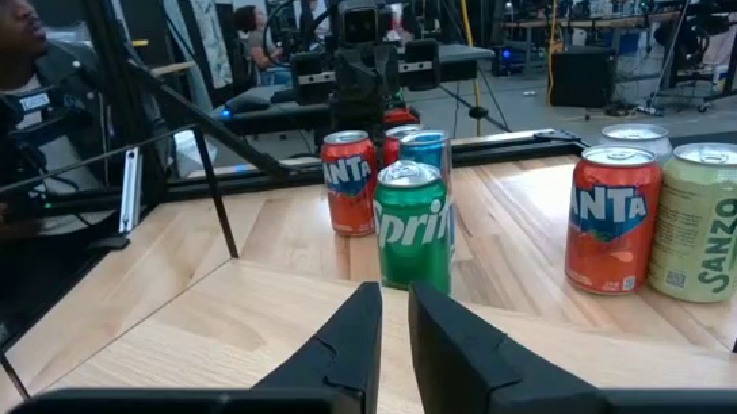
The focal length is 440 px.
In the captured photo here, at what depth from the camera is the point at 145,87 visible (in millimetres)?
700

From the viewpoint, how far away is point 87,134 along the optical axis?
0.769 m

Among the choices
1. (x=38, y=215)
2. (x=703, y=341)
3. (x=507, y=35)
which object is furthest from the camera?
(x=507, y=35)

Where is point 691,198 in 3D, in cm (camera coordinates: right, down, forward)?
(24.4, -0.6, 33.6)

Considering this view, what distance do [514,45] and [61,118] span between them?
483.3cm

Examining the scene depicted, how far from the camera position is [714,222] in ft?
1.093

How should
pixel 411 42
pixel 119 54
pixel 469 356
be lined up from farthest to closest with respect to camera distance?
pixel 119 54 > pixel 411 42 > pixel 469 356

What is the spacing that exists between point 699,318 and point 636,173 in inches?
5.03

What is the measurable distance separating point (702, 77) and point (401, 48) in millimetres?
4499

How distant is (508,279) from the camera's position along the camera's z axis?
430 mm

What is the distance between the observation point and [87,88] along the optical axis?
2.455ft

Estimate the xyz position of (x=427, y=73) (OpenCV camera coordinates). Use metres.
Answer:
(0.076, -0.173, 0.580)

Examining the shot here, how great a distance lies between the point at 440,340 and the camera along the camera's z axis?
0.078 metres

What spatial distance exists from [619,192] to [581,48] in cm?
422.4

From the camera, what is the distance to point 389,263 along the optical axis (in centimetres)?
36.6

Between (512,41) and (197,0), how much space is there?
322.8 centimetres

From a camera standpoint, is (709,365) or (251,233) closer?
(709,365)

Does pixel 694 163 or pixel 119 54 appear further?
pixel 119 54

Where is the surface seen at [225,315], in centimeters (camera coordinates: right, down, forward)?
(-11.3, 8.6, 34.2)

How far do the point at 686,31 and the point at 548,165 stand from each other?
13.569ft

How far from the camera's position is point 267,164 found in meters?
0.744

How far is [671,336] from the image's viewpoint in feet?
1.099

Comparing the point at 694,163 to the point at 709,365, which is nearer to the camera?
the point at 709,365
